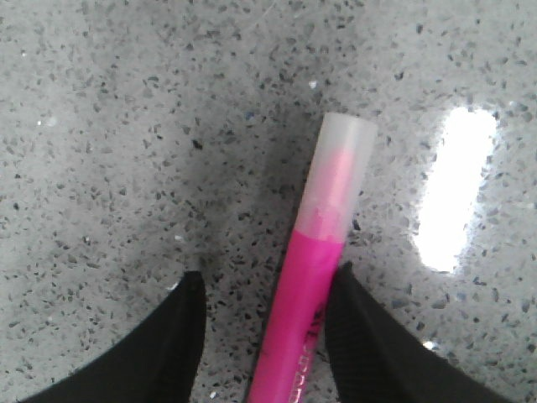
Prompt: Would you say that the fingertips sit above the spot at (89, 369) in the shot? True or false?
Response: True.

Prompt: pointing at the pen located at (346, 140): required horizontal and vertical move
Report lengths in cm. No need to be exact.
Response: Move 2 centimeters to the right and 4 centimeters up.

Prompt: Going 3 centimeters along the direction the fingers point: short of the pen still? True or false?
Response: False

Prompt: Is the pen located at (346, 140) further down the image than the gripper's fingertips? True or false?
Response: False.

